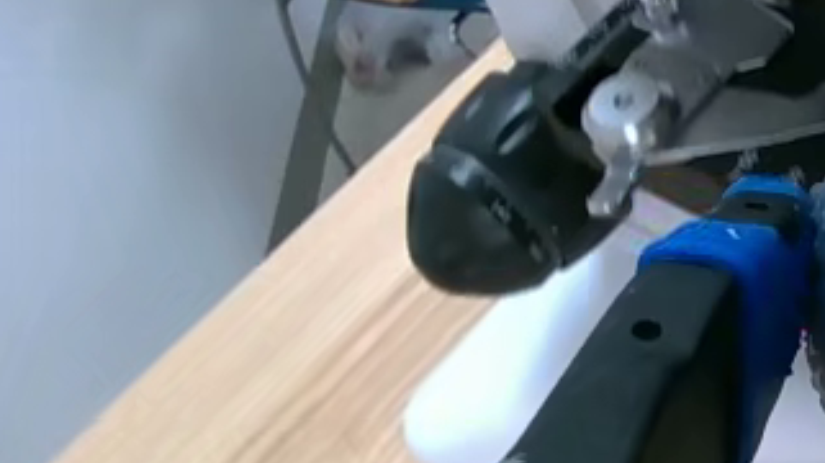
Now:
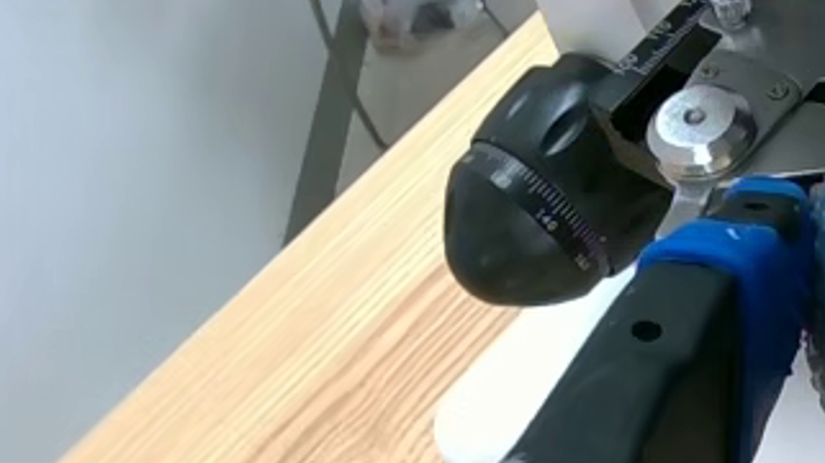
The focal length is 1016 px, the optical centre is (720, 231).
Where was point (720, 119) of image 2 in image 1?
[646, 101]
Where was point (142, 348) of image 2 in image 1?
[119, 383]
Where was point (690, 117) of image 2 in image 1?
[619, 100]
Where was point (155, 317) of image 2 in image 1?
[132, 352]
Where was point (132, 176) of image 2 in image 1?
[108, 211]
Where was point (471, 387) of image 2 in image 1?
[438, 385]
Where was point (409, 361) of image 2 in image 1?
[380, 368]
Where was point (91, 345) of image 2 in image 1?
[67, 381]
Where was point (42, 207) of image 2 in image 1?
[18, 243]
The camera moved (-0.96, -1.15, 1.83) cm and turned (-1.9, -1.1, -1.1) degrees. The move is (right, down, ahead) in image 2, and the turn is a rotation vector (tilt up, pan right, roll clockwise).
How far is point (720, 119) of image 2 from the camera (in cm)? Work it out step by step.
Same point in image 1: (646, 101)
Lens distortion: small
Without the rotation = (646, 101) rotated by (1.9, 1.1, 1.1) degrees = (668, 66)
Parallax in y = 66 - 119 = -53 px
Pixels from centre = 66 - 231 = -165 px
Depth = (focal length · move down - pixels from centre · move ahead) / parallax = (1016 · (-1.15) - (-165) · 1.83) / (-53) = (-1168.4 - (-301.95)) / (-53) = -866.45 / (-53) = 16.3 cm
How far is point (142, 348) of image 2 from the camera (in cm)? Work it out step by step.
Same point in image 1: (119, 383)
Lens distortion: too large to triangulate
Depth ≈ 118.7 cm
